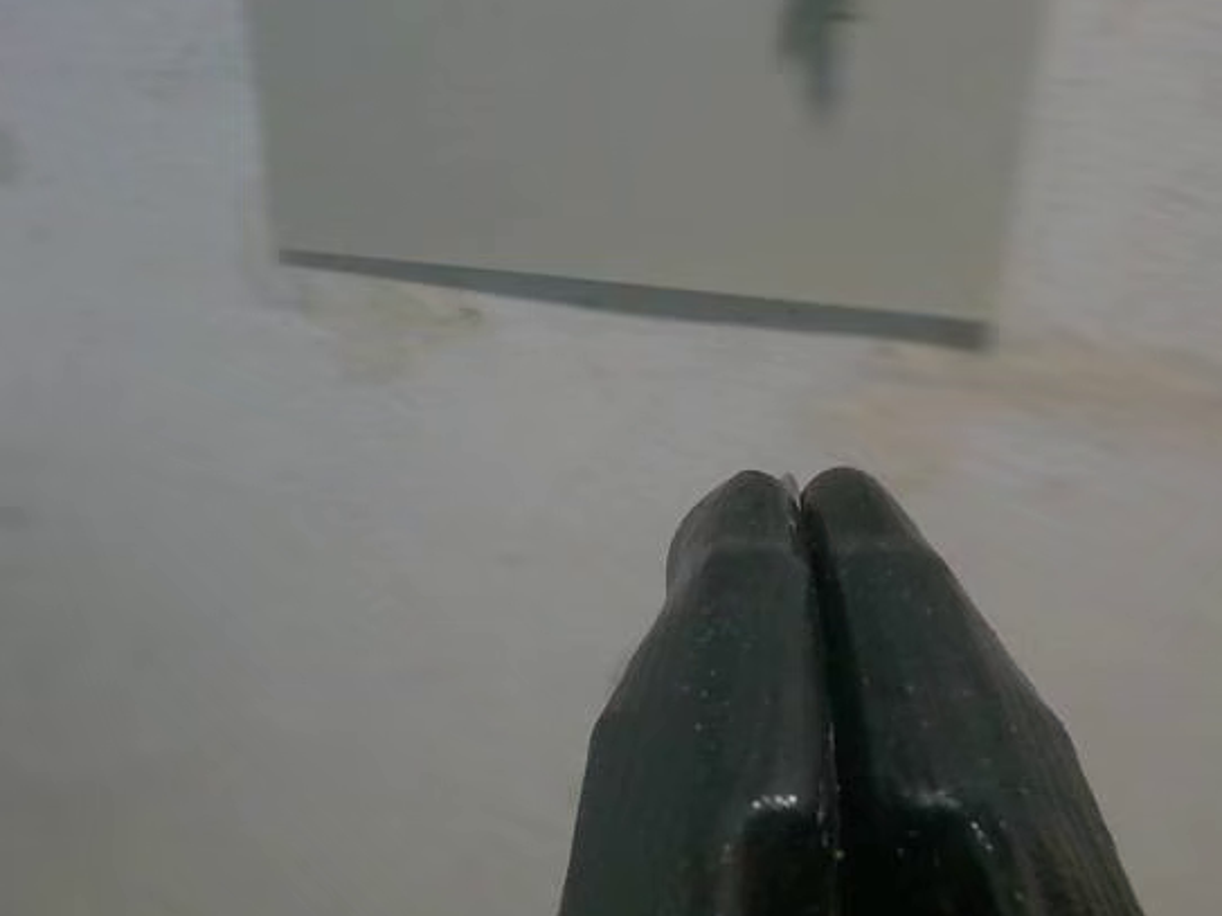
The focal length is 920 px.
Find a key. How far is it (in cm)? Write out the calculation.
Position in the image: (820, 10)
Opposite edges: (781, 15), (849, 22)
Apparent size = √((849 − 781)² + (22 − 15)²) = 68 px
True size ≈ 2.2 cm
Depth = focal length × true size ÷ apparent size = 920 × 2.2 ÷ 68 = 29.8 cm
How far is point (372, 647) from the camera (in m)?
0.460
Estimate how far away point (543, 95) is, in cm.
33.8
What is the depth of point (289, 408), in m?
0.422
